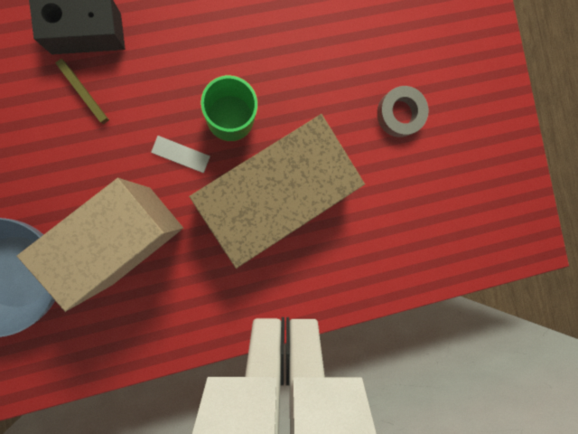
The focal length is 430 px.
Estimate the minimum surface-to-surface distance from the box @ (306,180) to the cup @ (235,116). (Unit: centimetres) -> 3.1
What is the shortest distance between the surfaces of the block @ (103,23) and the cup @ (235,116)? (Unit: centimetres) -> 11.2
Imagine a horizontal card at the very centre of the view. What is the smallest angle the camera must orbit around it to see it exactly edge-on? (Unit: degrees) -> 83
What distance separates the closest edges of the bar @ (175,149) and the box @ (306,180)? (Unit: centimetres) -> 2.1
